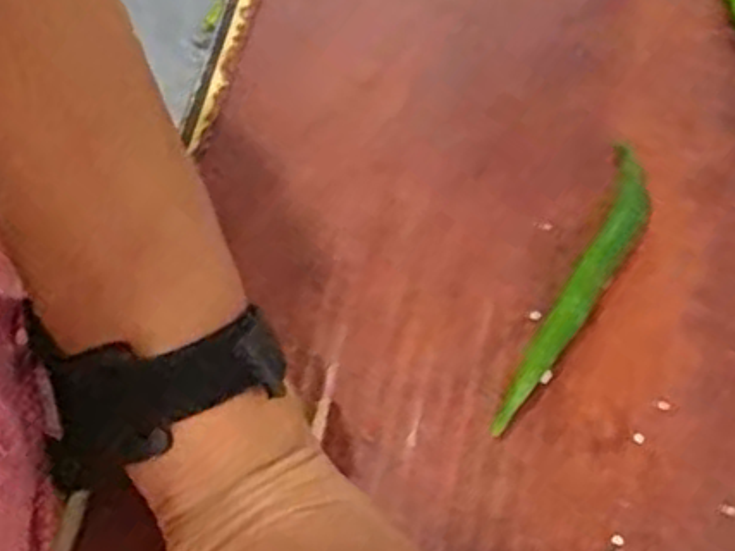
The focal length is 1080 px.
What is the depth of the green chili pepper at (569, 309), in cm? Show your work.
Endpoints: (631, 148), (497, 437)
True size ≈ 12.1 cm
Size in pixels = √((631 − 497)² + (437 − 148)²) = 319 px
Depth = focal length × true size ÷ size in pixels = 1080 × 12.1 ÷ 319 = 41.0 cm
